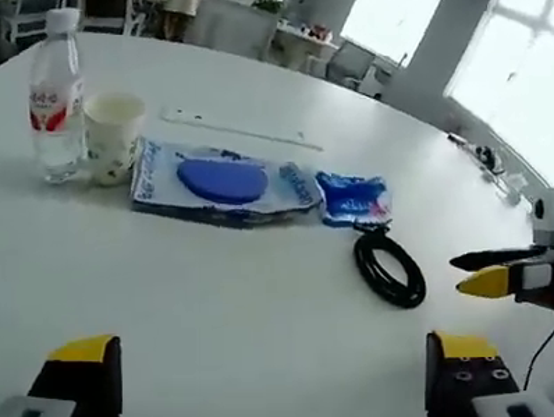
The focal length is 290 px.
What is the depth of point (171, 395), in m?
0.159
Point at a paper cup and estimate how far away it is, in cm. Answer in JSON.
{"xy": [114, 115], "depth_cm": 25.4}
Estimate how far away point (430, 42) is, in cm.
240.8
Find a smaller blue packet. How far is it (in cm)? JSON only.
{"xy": [352, 198], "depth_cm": 40.9}
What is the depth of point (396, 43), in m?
2.951
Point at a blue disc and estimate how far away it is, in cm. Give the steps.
Pixel: (228, 183)
Edge pixels: (179, 178), (266, 186)
Size in the image = √((266 - 179)² + (186 - 178)²) = 87 px
Physical size ≈ 10.3 cm
Depth = focal length × physical size / size in the image = 290 × 10.3 / 87 = 34.3 cm
